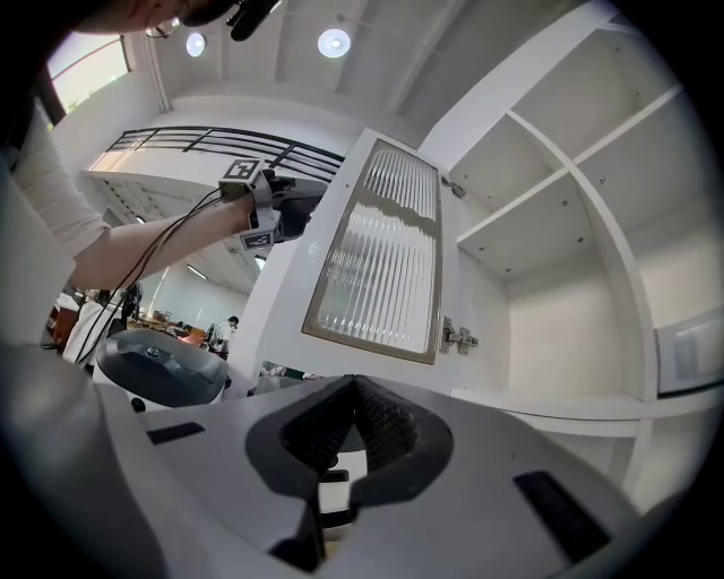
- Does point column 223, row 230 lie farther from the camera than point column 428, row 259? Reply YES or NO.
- NO.
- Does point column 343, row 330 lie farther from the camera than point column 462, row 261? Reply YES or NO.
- NO.
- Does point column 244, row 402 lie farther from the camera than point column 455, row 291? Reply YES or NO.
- NO.
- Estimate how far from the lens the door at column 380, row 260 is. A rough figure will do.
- Roughly 28 centimetres.
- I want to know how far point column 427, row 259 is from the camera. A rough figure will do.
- Roughly 31 centimetres.
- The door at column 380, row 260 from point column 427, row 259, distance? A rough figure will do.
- Roughly 10 centimetres.
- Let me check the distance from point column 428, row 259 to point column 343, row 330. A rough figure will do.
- Roughly 21 centimetres.
